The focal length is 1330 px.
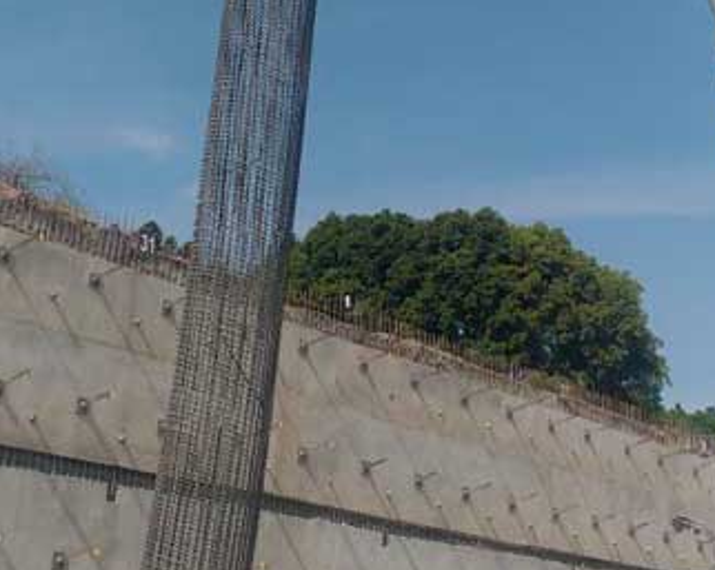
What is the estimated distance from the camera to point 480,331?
143 ft

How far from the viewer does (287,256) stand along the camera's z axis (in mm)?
15677

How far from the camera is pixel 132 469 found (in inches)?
817

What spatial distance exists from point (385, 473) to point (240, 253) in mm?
11151

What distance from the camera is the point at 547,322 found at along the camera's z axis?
43668 mm

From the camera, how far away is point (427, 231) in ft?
147

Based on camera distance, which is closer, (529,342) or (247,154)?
(247,154)

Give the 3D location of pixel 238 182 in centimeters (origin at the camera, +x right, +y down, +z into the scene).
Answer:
(-132, -113, 1518)

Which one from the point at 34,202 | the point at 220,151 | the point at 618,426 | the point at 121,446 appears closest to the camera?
the point at 220,151

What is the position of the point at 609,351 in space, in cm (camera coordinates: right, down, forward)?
(841, 221, 4410)

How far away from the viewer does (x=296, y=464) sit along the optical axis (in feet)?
78.1

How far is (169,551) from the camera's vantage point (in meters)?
14.9

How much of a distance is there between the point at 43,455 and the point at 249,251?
20.1ft

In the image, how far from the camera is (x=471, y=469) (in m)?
27.8

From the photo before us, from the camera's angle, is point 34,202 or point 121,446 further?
point 34,202

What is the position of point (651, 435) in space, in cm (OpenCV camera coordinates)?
(759, 389, 3389)

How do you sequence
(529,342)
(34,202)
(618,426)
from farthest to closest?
(529,342), (618,426), (34,202)

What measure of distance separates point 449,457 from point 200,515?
42.5 ft

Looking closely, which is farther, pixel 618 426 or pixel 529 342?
pixel 529 342

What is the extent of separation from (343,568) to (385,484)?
2188 mm

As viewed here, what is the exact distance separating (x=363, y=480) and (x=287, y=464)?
79.9 inches

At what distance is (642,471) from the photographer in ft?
108

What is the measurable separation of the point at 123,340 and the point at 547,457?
1225 centimetres
